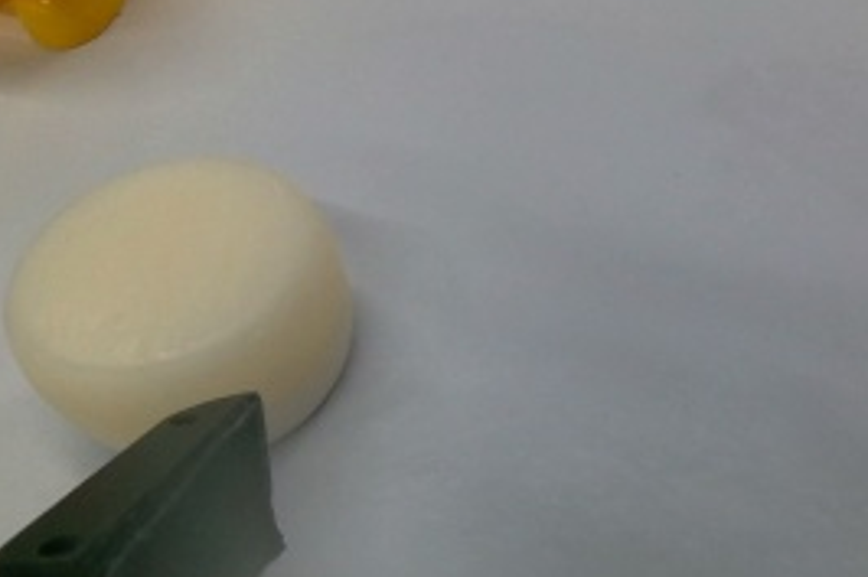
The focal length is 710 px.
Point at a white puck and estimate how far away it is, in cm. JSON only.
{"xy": [181, 295], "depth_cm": 13.6}
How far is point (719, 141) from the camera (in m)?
0.200
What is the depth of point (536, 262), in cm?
18.1
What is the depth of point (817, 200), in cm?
18.6
